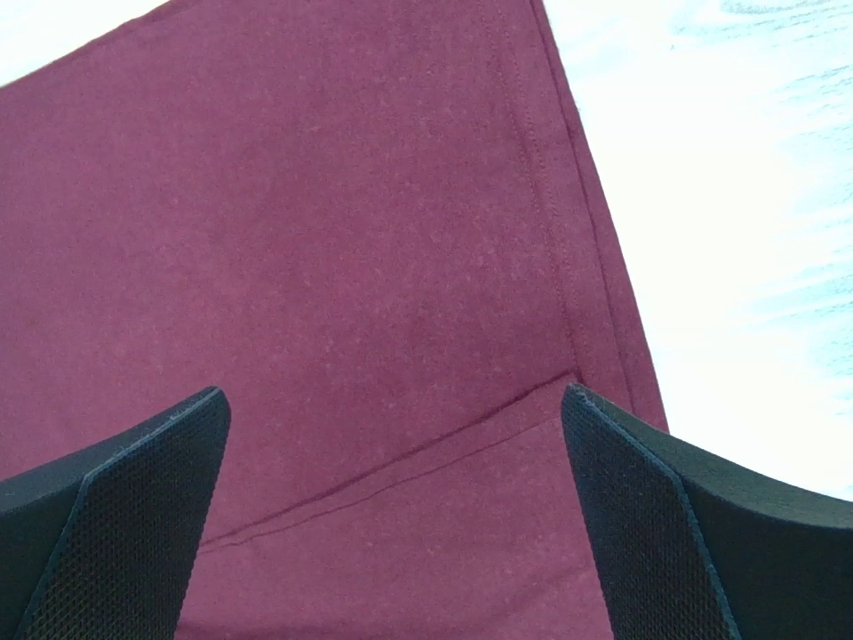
Question: Please report the distance between the fingertips and the cloth at (267, 207).
[1] 364 millimetres
[2] 35 millimetres
[3] 167 millimetres
[4] 76 millimetres
Answer: 3

